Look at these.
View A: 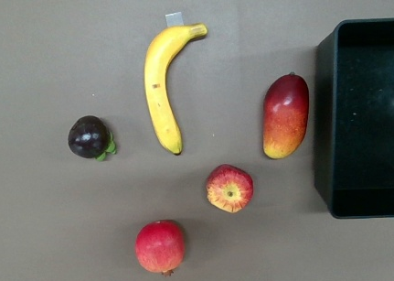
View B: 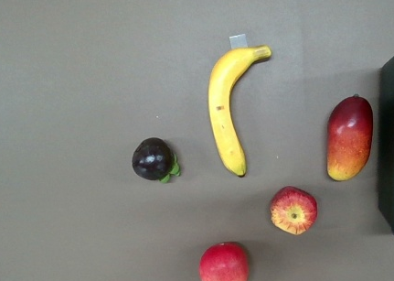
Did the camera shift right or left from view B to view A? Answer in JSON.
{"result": "right"}
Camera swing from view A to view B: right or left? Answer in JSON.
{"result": "left"}
